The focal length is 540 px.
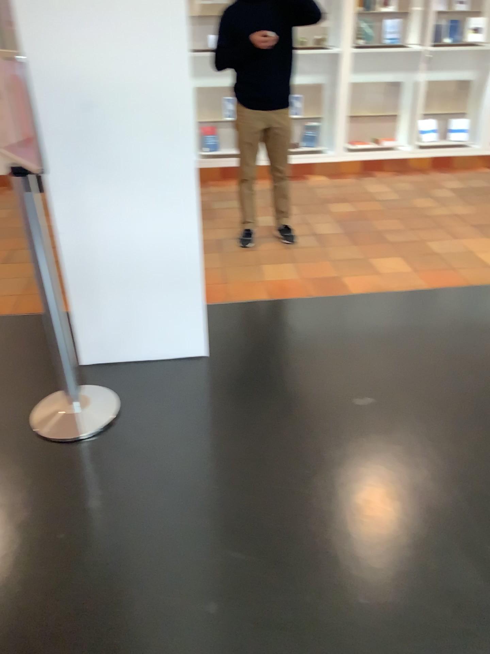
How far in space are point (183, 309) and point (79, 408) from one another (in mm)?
645

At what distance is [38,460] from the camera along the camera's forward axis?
2035mm

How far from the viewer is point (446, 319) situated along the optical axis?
2953mm

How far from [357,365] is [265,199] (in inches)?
98.7

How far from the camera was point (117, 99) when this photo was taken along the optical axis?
205cm

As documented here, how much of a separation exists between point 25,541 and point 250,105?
109 inches

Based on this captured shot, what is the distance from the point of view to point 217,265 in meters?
3.62

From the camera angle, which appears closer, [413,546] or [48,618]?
[48,618]

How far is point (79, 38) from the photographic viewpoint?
193cm

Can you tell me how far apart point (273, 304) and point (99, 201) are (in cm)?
124

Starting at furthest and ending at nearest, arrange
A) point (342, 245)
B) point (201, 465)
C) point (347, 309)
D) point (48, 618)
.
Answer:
1. point (342, 245)
2. point (347, 309)
3. point (201, 465)
4. point (48, 618)

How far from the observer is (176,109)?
6.85ft

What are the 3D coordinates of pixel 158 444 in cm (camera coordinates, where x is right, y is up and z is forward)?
(-33, -49, 211)

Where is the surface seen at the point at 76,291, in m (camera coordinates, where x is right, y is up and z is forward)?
(-0.75, 0.13, 2.42)

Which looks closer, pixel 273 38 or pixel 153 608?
pixel 153 608

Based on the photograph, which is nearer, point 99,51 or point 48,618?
point 48,618

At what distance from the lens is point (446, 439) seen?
212 cm

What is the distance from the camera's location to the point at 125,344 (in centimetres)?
258

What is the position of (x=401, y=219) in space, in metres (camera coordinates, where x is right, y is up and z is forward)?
(1.27, 0.81, 4.37)

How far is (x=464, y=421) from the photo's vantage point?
2215mm

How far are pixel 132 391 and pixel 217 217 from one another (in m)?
2.45

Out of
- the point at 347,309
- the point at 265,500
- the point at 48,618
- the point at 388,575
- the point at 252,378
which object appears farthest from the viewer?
the point at 347,309

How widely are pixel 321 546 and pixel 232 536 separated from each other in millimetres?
283
